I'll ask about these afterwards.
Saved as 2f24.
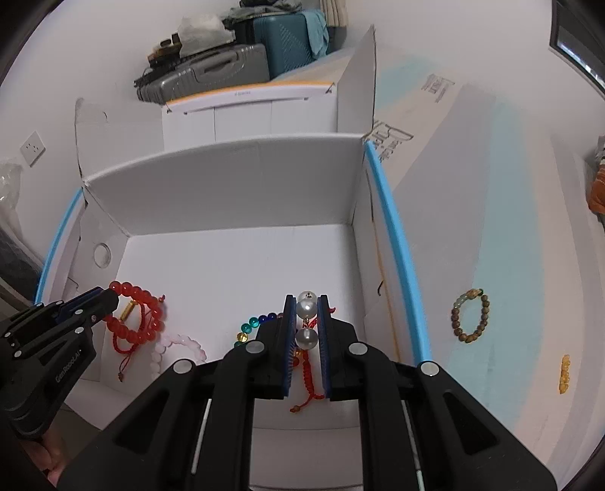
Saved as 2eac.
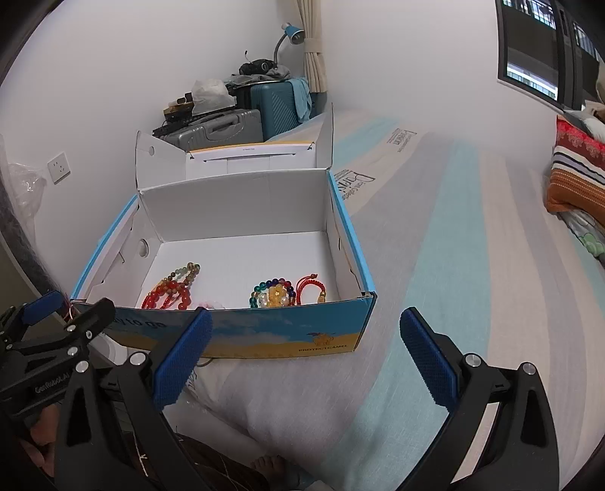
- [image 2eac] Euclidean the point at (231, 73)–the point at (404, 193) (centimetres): 108.2
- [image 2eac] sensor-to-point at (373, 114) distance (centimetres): 108.5
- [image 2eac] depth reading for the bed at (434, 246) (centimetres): 38.7
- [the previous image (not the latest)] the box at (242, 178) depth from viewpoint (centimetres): 21.0
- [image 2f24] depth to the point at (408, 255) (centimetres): 12.0
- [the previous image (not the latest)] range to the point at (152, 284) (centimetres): 23.7
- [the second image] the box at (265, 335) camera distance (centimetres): 20.3
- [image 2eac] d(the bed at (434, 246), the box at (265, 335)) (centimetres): 34.0
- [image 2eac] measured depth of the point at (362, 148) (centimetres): 80.8
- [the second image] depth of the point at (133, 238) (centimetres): 30.6
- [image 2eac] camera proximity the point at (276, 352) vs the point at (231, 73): point at (276, 352)
